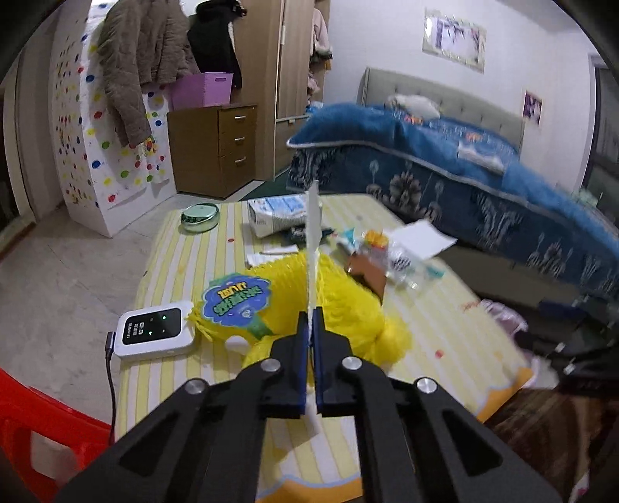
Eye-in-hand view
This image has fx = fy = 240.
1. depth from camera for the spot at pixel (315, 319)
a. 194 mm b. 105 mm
b.
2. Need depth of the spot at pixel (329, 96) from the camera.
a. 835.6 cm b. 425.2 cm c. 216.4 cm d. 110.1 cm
c.
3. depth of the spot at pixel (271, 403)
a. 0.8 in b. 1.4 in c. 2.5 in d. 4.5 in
c.
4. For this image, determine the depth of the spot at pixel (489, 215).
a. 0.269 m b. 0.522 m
b.
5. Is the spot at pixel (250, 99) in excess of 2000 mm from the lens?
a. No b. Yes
a.
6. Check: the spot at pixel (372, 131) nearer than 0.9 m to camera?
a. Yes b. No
a.
